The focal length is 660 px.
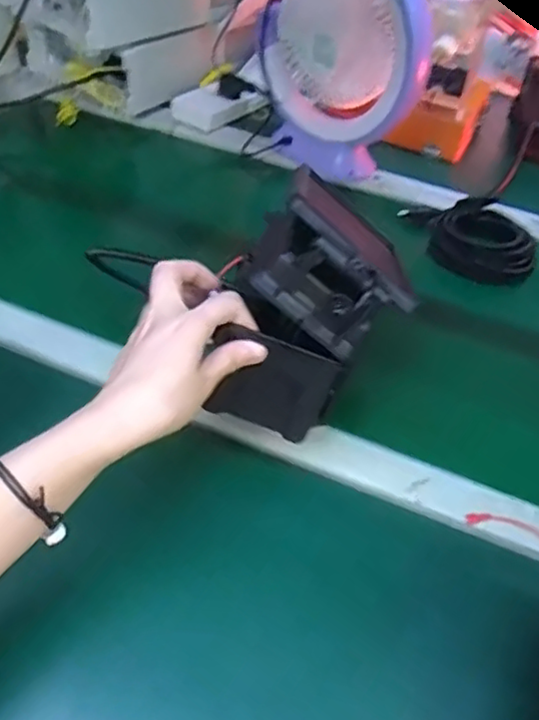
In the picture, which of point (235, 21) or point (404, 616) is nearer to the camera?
point (404, 616)

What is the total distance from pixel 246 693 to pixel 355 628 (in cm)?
8.1

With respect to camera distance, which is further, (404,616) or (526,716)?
(404,616)

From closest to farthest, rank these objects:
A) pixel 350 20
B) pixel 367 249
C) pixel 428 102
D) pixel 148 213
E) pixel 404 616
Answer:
pixel 404 616
pixel 367 249
pixel 350 20
pixel 428 102
pixel 148 213

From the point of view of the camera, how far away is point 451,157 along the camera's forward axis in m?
0.895

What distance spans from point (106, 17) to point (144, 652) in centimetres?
72.1

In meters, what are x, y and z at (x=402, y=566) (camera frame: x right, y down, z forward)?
(0.093, 0.144, 0.460)

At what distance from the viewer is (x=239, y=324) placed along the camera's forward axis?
451 millimetres

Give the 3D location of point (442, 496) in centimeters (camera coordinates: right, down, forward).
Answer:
(13.8, 10.9, 52.1)

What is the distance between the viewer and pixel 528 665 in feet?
1.385

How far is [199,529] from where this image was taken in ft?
1.520

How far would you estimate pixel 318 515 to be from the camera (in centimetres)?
47.5

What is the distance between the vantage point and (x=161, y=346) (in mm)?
415

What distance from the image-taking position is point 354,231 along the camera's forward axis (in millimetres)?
562

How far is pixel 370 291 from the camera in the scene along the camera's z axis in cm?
41.3

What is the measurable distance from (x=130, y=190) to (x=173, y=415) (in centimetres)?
63.7

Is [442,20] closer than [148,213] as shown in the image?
Yes

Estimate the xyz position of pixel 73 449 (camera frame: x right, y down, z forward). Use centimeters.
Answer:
(-11.1, 5.1, 37.7)

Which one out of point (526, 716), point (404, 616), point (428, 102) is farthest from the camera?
point (428, 102)

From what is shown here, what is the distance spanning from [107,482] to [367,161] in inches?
22.34

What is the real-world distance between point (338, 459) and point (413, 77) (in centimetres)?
47.5

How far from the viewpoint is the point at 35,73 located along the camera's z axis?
3.179ft

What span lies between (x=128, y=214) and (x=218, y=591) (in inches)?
26.32
